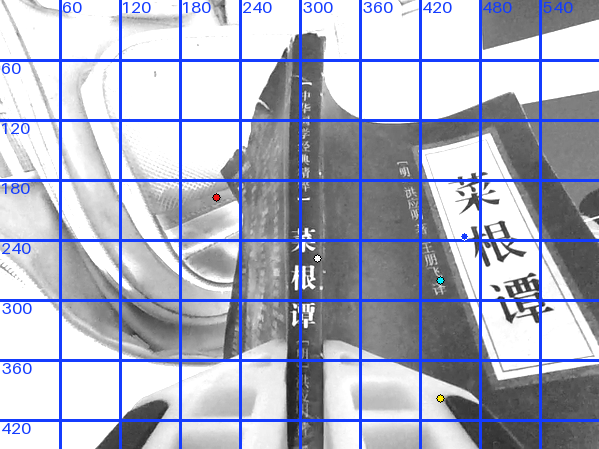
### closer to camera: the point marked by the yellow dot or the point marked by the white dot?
The point marked by the yellow dot

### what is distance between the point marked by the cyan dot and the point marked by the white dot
Roughly 71 mm

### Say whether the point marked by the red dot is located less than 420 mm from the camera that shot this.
Yep

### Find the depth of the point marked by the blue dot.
Roughly 145 mm

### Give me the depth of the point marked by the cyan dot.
Roughly 140 mm

